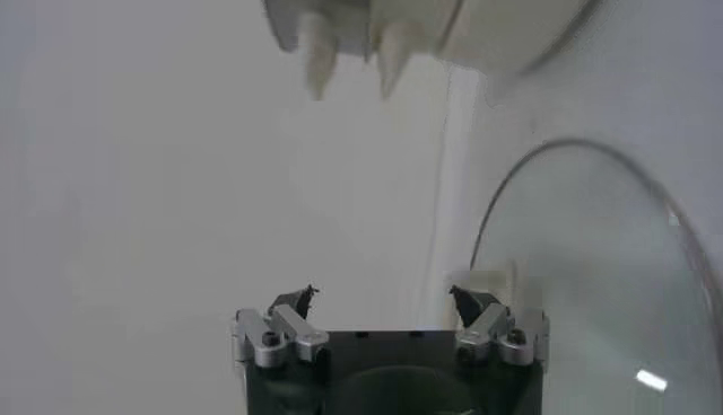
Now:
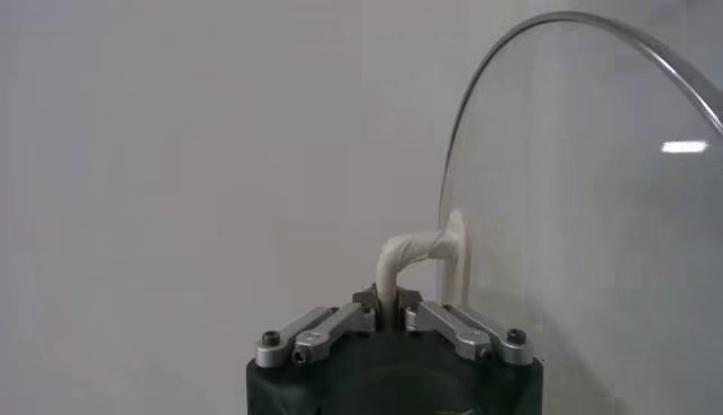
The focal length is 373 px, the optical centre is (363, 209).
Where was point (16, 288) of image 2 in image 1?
out of view
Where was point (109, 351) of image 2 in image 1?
out of view
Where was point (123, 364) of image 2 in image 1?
out of view
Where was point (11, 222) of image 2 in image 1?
out of view
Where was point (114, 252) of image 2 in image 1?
out of view
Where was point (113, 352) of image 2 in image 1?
out of view
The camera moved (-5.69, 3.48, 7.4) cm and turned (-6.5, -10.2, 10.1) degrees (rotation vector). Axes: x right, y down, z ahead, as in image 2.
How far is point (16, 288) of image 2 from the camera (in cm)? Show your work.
Match in image 1: out of view, so can't triangulate
Estimated depth ≈ 46.4 cm
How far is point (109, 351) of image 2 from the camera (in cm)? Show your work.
Match in image 1: out of view, so can't triangulate
Estimated depth ≈ 45.3 cm
